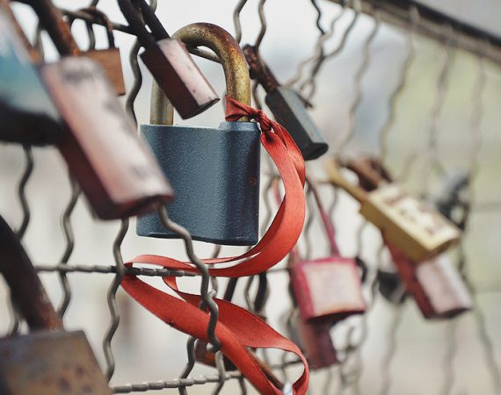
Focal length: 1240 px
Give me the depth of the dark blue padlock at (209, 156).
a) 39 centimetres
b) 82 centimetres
a
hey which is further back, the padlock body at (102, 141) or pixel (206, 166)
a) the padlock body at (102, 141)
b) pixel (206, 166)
b
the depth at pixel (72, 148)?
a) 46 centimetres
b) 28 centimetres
b
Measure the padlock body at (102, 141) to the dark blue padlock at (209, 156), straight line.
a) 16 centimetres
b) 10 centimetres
b
